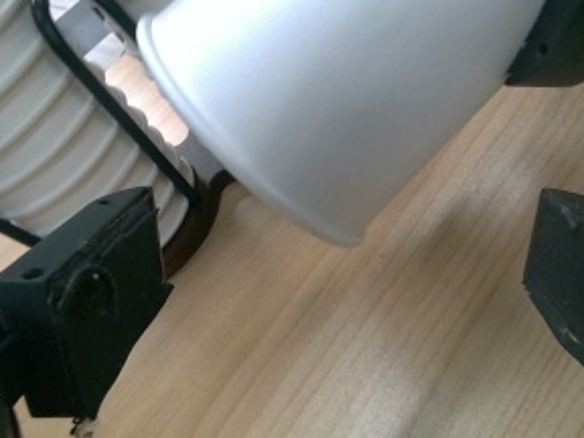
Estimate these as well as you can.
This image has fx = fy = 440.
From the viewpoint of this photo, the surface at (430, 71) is 92 millimeters away.
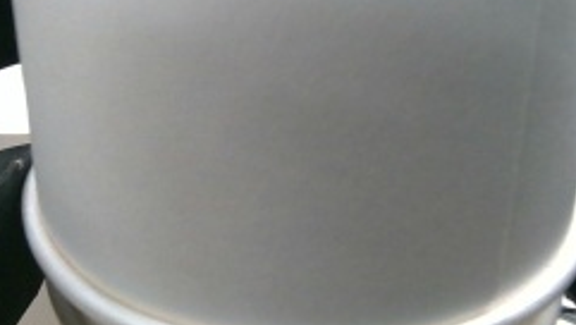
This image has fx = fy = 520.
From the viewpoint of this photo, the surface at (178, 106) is 45 millimeters away.
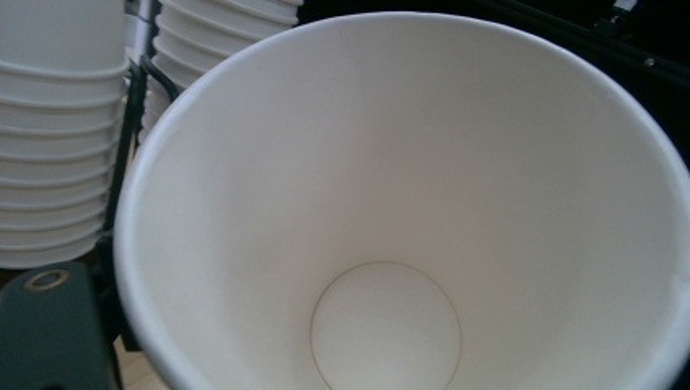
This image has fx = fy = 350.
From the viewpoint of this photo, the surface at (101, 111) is 188 millimeters away.
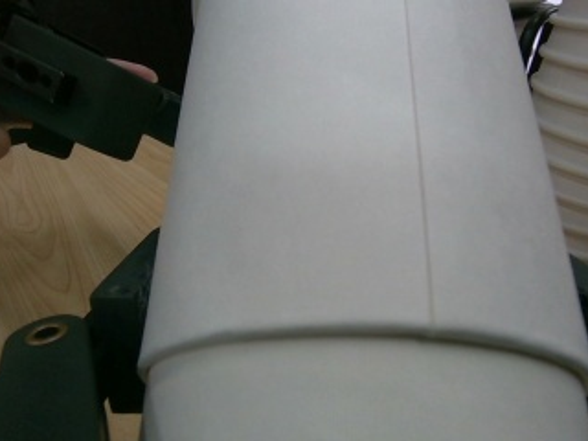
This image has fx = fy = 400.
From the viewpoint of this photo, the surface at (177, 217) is 72 millimeters away.
